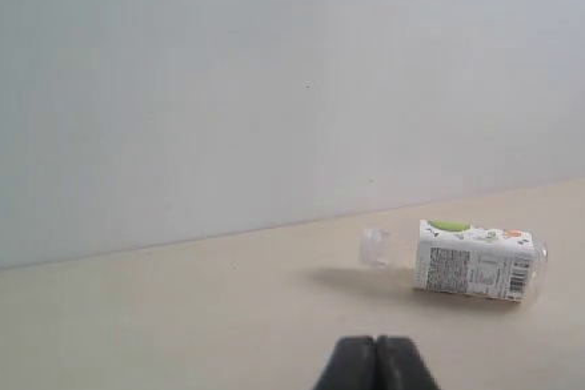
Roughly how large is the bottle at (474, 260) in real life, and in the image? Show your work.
Physical size ≈ 18.1 cm
Edges: (361, 242), (544, 272)
Apparent size = √((544 − 361)² + (272 − 242)²) = 185 px
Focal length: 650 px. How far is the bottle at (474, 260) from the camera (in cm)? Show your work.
Distance = focal length × physical size ÷ apparent size = 650 × 18.1 ÷ 185 = 63.6 cm
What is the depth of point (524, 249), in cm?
62.1
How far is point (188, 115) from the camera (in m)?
0.658
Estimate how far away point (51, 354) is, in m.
0.510
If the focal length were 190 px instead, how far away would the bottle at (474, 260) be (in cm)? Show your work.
Distance = focal length × physical size ÷ apparent size = 190 × 18.1 ÷ 185 = 18.6 cm
